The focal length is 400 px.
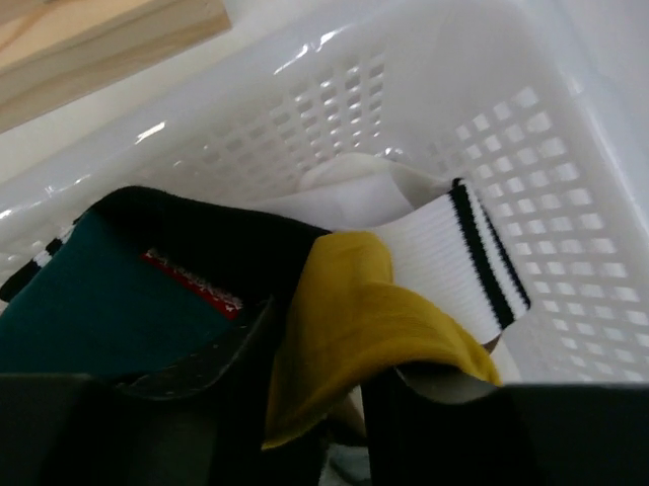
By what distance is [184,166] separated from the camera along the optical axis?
0.142m

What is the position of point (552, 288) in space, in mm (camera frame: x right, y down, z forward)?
(106, 19, 183)

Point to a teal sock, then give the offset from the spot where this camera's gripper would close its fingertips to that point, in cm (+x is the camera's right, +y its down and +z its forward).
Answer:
(101, 314), offset (-7.0, 0.2, -1.9)

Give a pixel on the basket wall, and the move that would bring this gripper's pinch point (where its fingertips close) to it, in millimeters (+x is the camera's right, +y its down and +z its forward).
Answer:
(568, 203), offset (97, -37, 1)

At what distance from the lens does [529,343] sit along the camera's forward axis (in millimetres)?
220

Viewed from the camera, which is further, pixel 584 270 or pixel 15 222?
pixel 584 270

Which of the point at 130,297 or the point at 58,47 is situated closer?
the point at 130,297

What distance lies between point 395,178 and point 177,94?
0.338 ft

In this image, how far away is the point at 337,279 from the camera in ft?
0.405

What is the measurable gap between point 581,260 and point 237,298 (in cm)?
13.7

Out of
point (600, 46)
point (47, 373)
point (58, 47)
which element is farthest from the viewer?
point (600, 46)

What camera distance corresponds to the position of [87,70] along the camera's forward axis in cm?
20.6

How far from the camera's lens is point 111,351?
5.10 inches

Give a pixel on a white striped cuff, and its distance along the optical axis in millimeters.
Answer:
[456,253], 162 millimeters

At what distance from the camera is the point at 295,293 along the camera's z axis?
0.139 metres

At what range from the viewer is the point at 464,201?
0.548ft

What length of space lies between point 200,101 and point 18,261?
96mm

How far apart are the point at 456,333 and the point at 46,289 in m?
0.131

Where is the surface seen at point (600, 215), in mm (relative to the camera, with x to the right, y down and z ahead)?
(100, -11, 142)

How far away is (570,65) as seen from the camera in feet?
0.408

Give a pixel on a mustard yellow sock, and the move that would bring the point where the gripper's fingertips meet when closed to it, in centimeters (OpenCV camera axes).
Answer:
(355, 304), offset (1.2, -0.4, -3.7)
